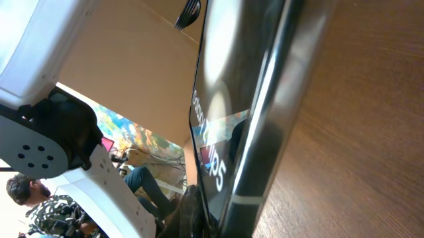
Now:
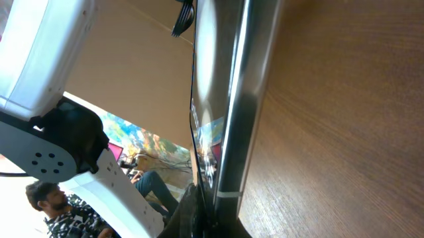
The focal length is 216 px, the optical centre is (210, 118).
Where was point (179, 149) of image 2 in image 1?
[171, 145]
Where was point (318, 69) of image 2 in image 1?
[324, 73]
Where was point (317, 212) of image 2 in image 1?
[318, 223]
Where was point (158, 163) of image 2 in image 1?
[149, 158]
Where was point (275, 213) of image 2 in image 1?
[273, 220]
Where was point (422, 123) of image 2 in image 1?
out of view
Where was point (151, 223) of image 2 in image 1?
[143, 225]
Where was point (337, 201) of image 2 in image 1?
[341, 213]
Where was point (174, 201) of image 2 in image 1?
[163, 197]
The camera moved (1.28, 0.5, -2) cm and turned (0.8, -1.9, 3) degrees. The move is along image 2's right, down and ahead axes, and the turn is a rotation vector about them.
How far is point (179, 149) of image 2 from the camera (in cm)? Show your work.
Match in image 1: (171, 145)
Lens distortion: small
With the camera's turn undone = (171, 145) rotated by (-0.8, 1.9, -3) degrees = (180, 150)
Disparity in x = 180 − 179 = 1 px, too small to triangulate
Estimated depth ≈ 290.6 cm
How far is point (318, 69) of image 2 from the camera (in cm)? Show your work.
Match in image 1: (324, 73)
Lens distortion: small
With the camera's turn undone = (324, 73) rotated by (-0.8, 1.9, -3) degrees = (330, 69)
Disparity in x = 330 − 318 = 12 px
Pixels from centre = 330 − 210 = 120 px
Depth = (focal length × move right − pixels from centre × move ahead) / disparity = (216 × 1.28 − 120 × (-2)) / 12 = (276.48 − (-240)) / 12 = 516.48 / 12 = 43.0 cm
